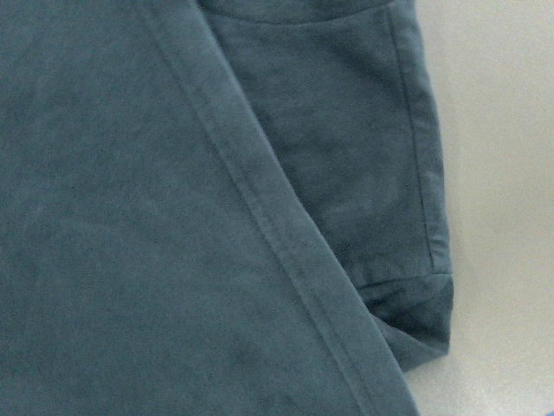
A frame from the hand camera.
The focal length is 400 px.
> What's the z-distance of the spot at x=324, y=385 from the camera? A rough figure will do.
0.17 m
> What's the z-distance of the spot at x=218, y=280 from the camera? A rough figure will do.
0.18 m
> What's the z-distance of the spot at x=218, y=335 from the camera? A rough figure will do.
0.17 m
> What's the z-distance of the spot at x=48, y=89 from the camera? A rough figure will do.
0.19 m
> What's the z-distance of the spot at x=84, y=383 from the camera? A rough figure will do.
0.18 m
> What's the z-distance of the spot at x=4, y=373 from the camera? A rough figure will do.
0.18 m
